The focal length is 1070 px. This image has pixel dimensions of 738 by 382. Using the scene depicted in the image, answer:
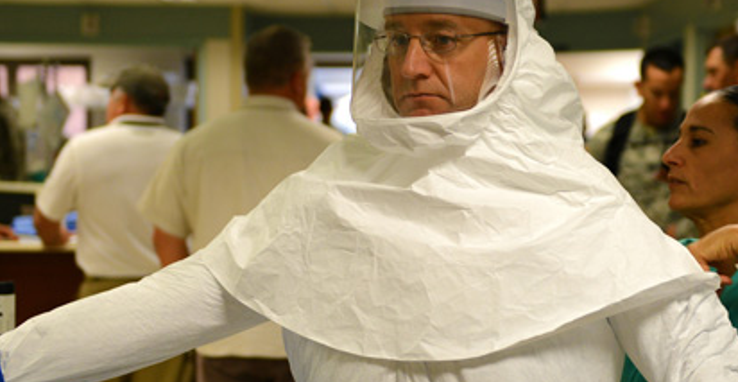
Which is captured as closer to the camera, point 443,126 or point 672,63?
point 443,126

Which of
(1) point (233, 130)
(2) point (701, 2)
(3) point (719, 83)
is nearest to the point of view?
(1) point (233, 130)

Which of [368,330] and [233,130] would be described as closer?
[368,330]

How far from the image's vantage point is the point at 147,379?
348 centimetres

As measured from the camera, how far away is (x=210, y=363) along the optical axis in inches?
122

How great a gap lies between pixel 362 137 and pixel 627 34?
9.86m

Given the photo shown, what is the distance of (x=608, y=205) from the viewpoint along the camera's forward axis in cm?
151

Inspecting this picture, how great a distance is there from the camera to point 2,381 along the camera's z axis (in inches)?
59.6

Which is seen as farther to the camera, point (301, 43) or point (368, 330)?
point (301, 43)

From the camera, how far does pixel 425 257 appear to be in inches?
57.6

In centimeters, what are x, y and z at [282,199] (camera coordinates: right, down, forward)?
(-13, 1, 161)

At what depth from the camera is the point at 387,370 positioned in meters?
1.45

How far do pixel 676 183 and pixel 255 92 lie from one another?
1.46m

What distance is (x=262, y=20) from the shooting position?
11495 millimetres

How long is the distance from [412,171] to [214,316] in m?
0.36

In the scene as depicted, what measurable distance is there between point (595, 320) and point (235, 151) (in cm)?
176

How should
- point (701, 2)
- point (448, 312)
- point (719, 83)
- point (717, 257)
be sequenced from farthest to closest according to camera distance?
point (701, 2) → point (719, 83) → point (717, 257) → point (448, 312)

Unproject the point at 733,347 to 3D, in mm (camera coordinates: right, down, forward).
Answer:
(495, 212, 1448)

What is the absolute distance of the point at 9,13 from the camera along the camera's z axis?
35.2ft

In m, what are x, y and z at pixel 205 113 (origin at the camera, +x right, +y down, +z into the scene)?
(-1.67, -0.78, 10.93)

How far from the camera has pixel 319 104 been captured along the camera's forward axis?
8497mm

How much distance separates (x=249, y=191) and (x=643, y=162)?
1463 millimetres

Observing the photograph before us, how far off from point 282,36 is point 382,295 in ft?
6.00
